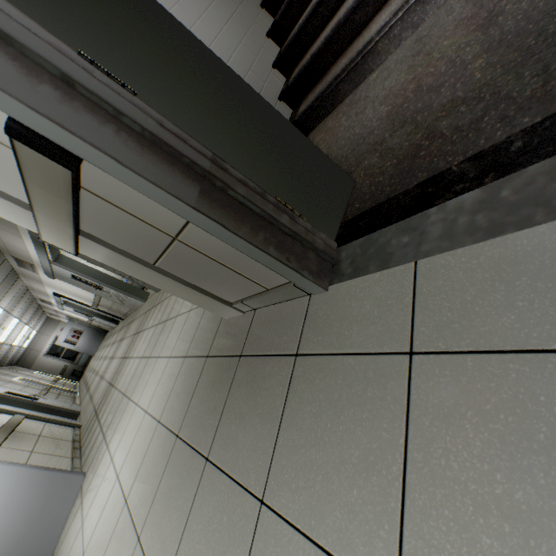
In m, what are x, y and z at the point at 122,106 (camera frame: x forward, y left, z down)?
(0.83, 0.46, -0.51)

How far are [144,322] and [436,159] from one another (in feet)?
18.4

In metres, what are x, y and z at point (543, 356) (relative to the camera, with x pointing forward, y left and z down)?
(0.54, -0.51, 0.15)

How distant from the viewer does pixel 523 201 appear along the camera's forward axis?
2.31 feet

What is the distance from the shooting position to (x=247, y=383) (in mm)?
1356

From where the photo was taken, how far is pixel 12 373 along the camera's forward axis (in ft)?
38.6

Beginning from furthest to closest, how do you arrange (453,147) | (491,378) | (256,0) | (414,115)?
(256,0)
(414,115)
(453,147)
(491,378)

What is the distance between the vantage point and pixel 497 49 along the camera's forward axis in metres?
1.04

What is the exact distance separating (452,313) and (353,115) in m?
1.63

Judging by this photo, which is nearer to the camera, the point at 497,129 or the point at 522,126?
the point at 522,126

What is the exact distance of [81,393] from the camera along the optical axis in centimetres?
1049

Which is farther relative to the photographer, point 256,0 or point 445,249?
point 256,0

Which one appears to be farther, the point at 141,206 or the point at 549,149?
the point at 141,206

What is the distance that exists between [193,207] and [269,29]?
2.70 meters

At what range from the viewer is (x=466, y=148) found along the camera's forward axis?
94 cm

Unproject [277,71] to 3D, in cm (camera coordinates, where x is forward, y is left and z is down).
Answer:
(264, 0, -196)

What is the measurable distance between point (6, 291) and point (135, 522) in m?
9.97

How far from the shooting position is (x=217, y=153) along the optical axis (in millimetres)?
1035

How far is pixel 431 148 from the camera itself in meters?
1.08

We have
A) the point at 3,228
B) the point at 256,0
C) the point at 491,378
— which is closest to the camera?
the point at 491,378

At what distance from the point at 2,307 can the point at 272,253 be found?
11.7m

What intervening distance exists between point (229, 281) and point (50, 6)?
1.10 metres

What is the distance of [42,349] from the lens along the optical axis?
16.9m
